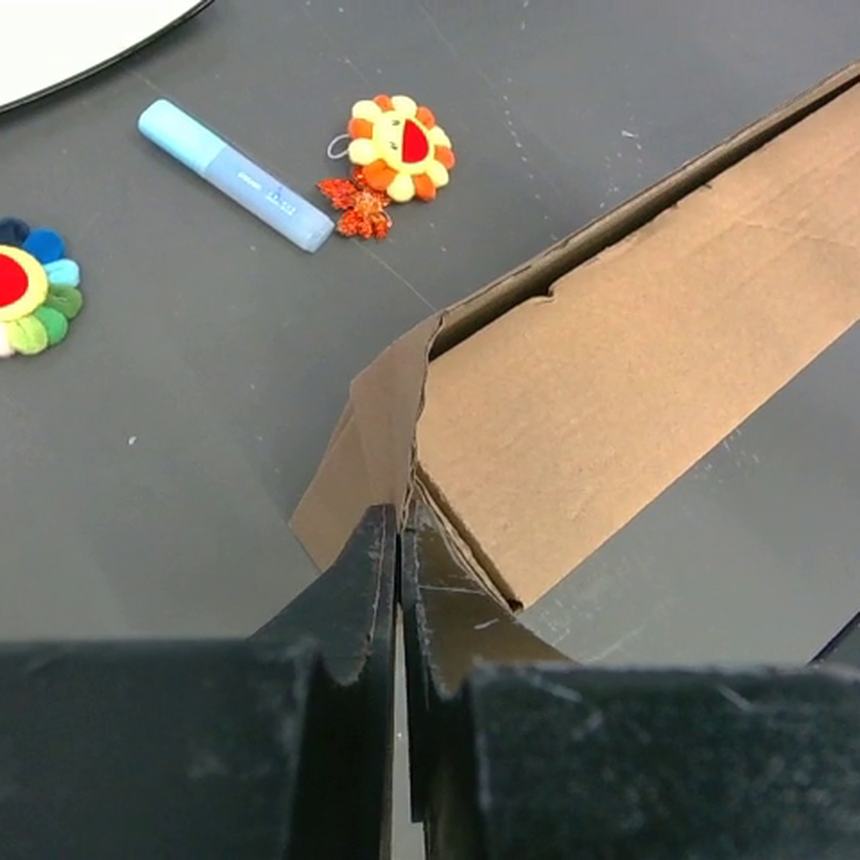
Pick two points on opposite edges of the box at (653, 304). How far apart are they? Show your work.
Real span ≈ 6.6 cm
Opposite edges: (586, 227), (750, 415)
Span in the image = √((750 - 586)² + (415 - 227)²) = 249 px
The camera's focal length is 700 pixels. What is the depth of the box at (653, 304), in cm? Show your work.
Distance = focal length · real span / span in the image = 700 · 6.6 / 249 = 18.6 cm
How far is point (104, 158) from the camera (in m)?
0.377
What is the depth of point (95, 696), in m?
0.033
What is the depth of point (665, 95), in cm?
48.2
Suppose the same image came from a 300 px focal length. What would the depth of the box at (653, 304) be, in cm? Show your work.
Distance = focal length · real span / span in the image = 300 · 6.6 / 249 = 8.0 cm
